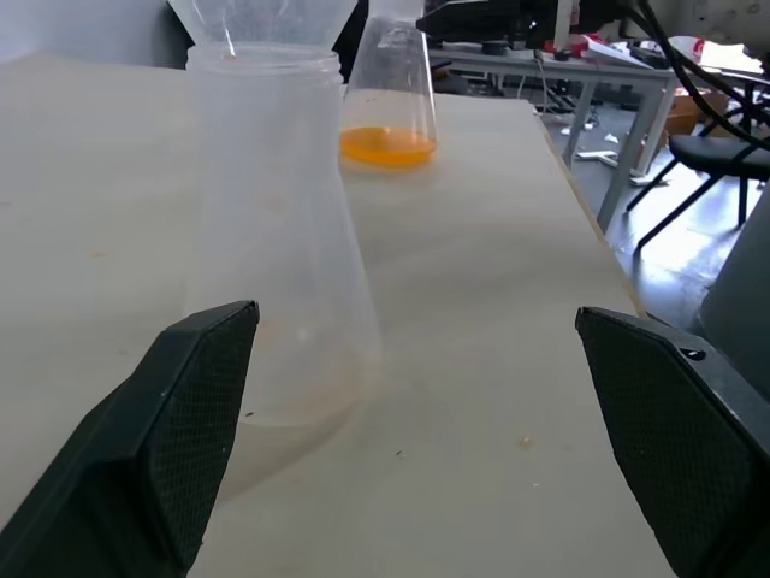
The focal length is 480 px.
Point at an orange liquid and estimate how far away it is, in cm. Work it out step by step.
Location: (375, 145)
Edge pixels: (386, 165), (389, 128)
Size in the image = sqrt((389 - 386)^2 + (165 - 128)^2) = 37 px
Real size ≈ 3.2 cm
Depth = focal length * real size / size in the image = 480 * 3.2 / 37 = 41.5 cm
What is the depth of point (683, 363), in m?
0.071
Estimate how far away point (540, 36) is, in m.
0.304
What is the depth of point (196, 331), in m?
0.077
